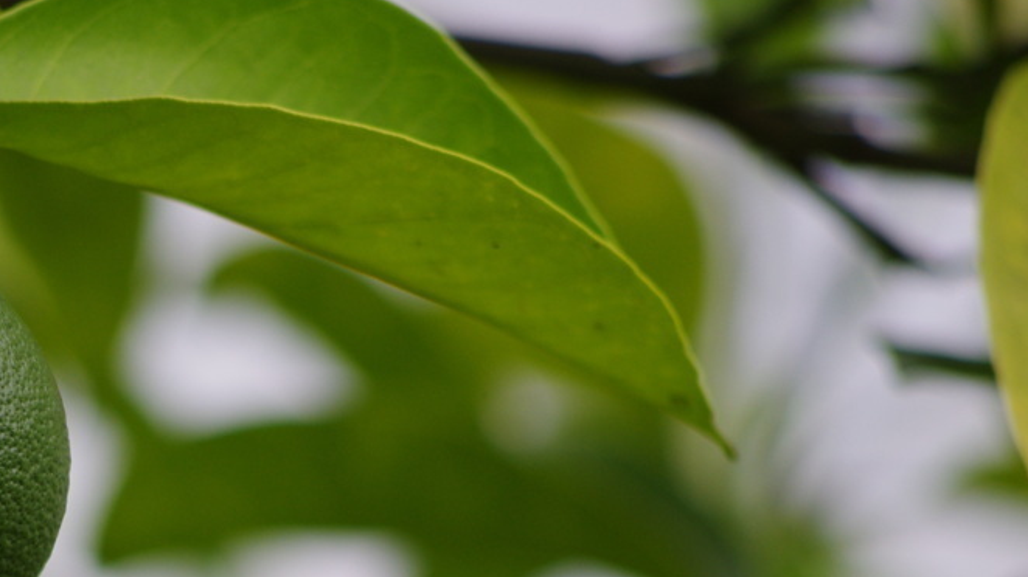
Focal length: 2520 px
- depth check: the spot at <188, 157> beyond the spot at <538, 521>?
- No
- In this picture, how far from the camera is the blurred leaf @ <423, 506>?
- 0.474 metres
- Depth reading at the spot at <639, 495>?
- 0.465 metres
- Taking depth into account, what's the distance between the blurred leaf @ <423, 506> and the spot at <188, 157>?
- 0.183 metres
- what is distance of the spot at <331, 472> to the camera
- 0.480 metres
